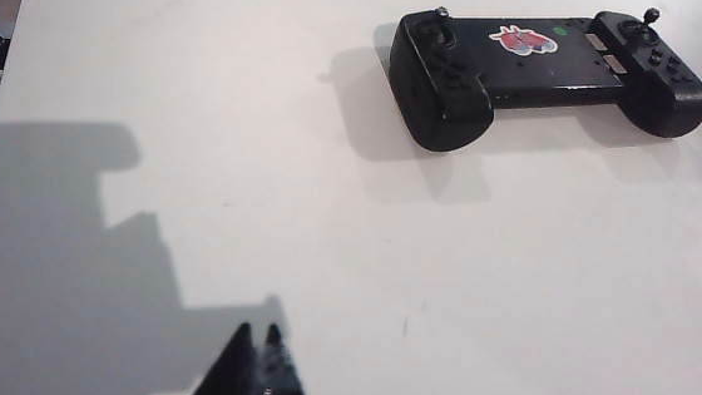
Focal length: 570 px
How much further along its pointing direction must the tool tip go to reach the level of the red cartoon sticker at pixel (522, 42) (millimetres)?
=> 329
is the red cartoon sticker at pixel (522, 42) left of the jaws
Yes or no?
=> no
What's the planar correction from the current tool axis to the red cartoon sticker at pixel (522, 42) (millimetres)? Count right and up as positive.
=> (160, -74)
